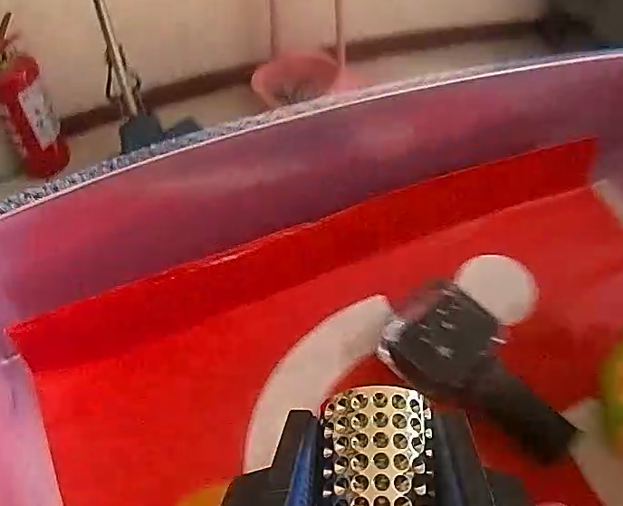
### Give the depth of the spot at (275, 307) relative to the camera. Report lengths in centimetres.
roughly 20.6 centimetres

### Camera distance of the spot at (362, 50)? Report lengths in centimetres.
roughly 146.4 centimetres

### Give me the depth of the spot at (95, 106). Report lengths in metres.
roughly 1.290 metres

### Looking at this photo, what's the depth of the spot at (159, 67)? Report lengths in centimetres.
roughly 128.7 centimetres

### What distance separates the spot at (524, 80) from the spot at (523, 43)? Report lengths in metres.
roughly 1.646 metres

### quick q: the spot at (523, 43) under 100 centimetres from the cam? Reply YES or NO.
NO

